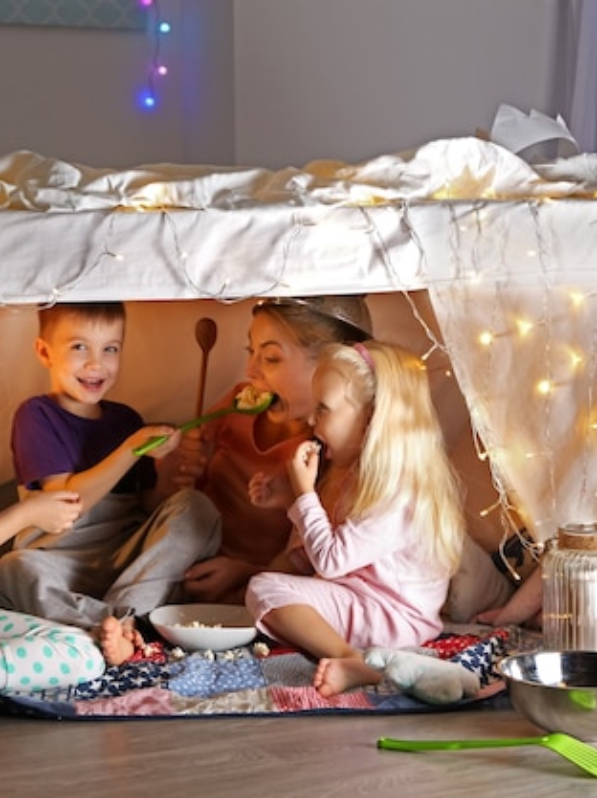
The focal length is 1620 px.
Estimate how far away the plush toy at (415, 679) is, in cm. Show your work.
Edge pixels: (365, 657), (480, 691)
Physical size ≈ 17.6 cm
Size in the image = √((480 − 365)² + (691 − 657)²) = 120 px
Depth = focal length × physical size ÷ size in the image = 1620 × 17.6 ÷ 120 = 237.6 cm
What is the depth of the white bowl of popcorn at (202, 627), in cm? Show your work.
Edge pixels: (152, 626), (256, 629)
Physical size ≈ 17.1 cm
Size in the image = √((256 − 152)² + (629 − 626)²) = 104 px
Depth = focal length × physical size ÷ size in the image = 1620 × 17.1 ÷ 104 = 266.4 cm
